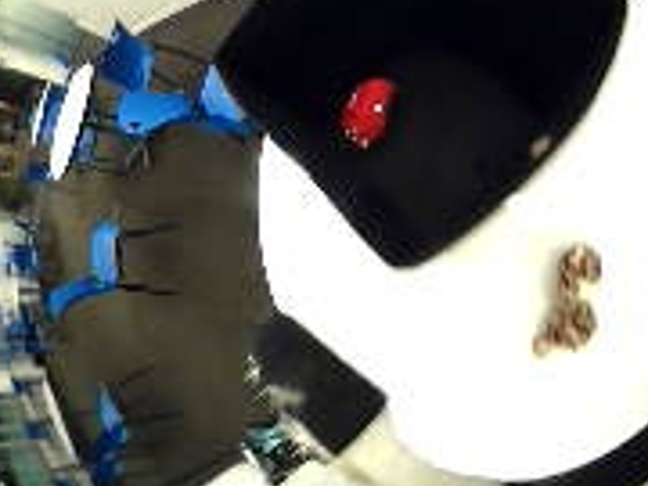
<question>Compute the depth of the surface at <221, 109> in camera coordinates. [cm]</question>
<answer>100.9cm from the camera.</answer>
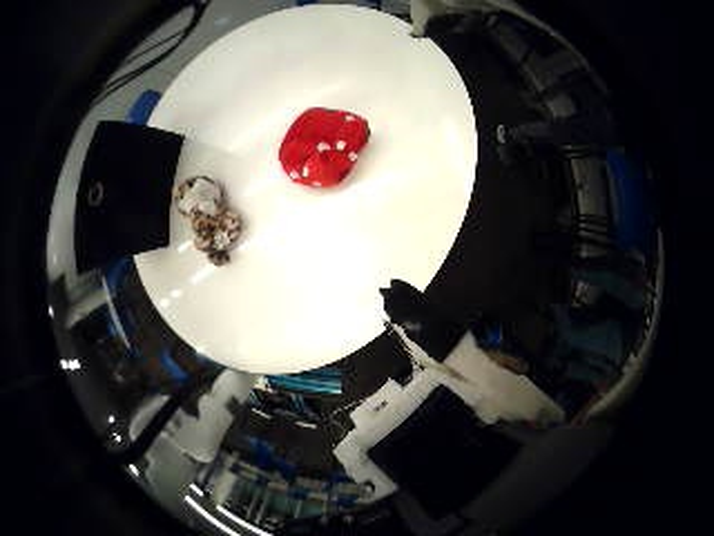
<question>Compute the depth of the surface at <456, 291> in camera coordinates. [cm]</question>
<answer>97.1cm from the camera.</answer>
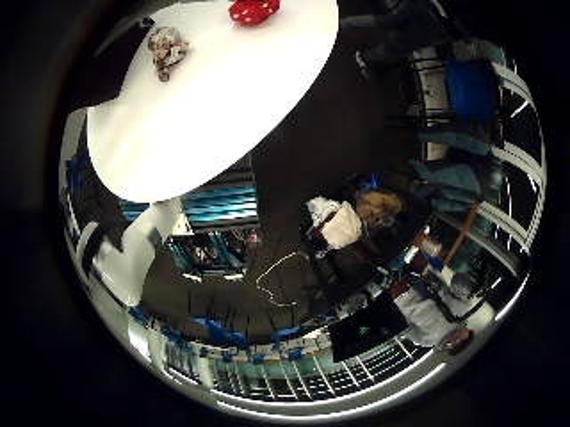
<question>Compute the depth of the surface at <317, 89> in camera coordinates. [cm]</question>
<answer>92.2cm from the camera.</answer>
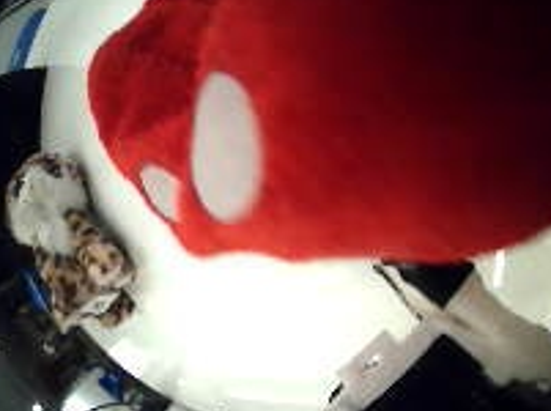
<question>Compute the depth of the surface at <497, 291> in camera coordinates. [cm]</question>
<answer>5.5cm from the camera.</answer>
